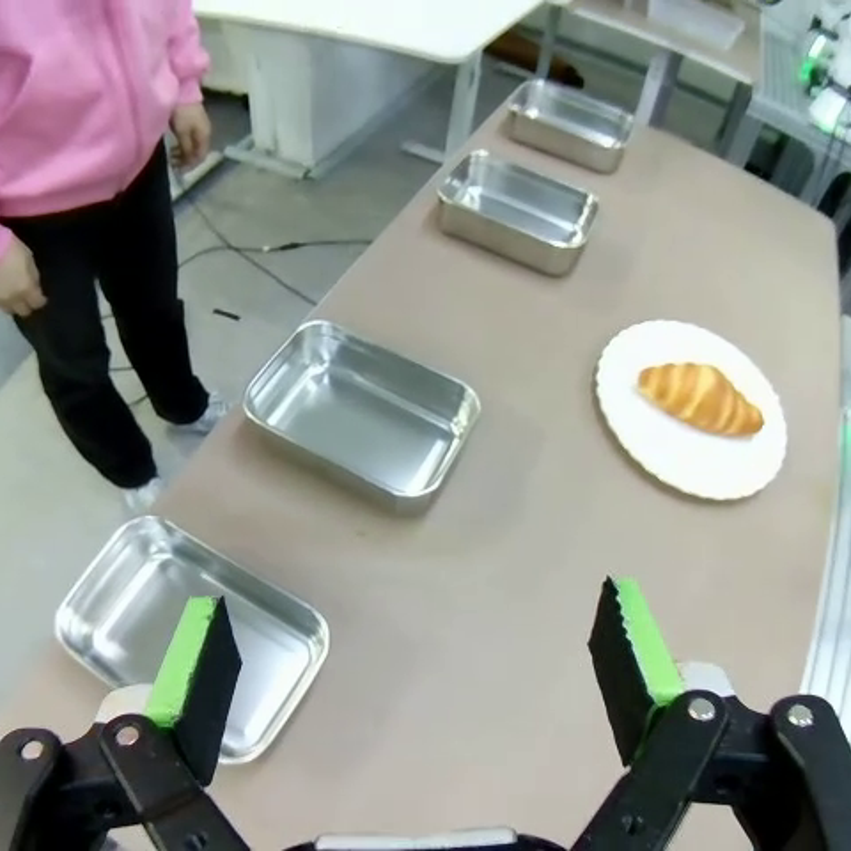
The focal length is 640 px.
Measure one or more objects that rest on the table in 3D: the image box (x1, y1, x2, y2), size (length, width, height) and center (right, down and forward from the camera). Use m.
rectangular metal tray: [245, 321, 480, 512], [0.185, 0.138, 0.053], [-0.061, -0.006, 0.563] m

